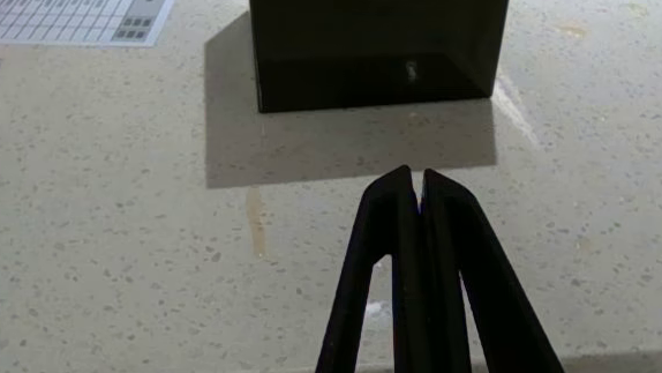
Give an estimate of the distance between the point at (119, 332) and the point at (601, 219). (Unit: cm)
22.1 centimeters
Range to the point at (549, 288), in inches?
12.4 inches
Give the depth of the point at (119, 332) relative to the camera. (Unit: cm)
29.7 centimeters
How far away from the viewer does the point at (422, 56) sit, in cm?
40.5 centimeters
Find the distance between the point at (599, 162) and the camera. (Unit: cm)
38.5 centimeters
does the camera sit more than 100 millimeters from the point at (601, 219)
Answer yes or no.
yes
